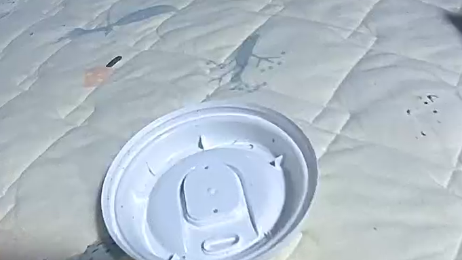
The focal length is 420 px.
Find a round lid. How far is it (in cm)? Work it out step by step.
Pixel: (204, 193)
Edges: (103, 214), (316, 166)
Span in pixels = √((316 - 103)² + (214 - 166)²) = 218 px
Physical span ≈ 9.6 cm
Distance from the camera = focal length × physical span / span in pixels = 420 × 9.6 / 218 = 18.5 cm
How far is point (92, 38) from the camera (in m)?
0.314
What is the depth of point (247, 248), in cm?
17.2
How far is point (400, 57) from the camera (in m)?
0.236
